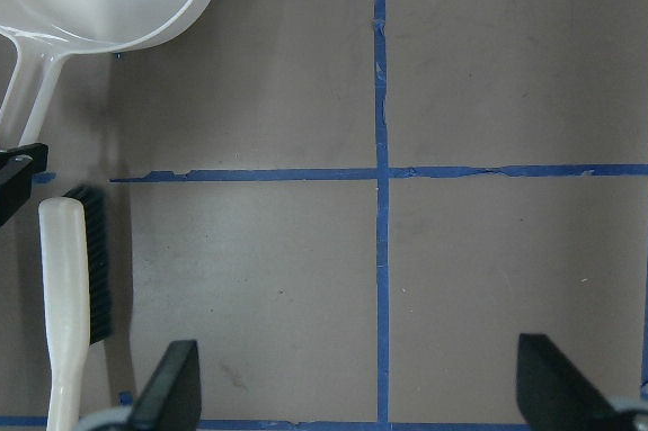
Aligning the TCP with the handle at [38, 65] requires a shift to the left.
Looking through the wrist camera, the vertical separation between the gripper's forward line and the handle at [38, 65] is 10.5 cm up.
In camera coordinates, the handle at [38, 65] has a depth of 41.6 cm.
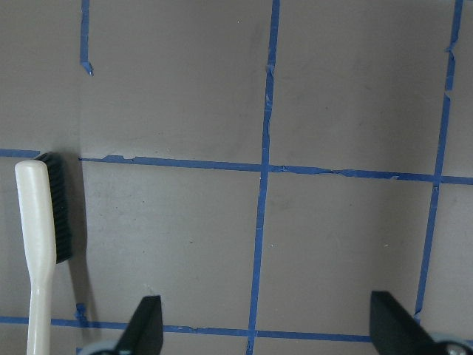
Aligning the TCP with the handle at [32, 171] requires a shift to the left.
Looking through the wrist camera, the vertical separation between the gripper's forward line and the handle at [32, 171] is 3.7 cm up.
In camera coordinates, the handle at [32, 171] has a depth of 40.6 cm.
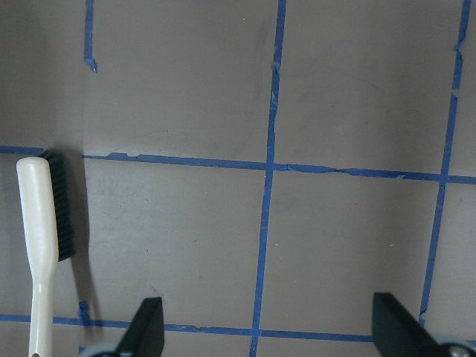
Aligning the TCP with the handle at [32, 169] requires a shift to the left.
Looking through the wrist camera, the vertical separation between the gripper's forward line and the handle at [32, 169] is 4.1 cm up.
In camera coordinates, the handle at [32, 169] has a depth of 40.6 cm.
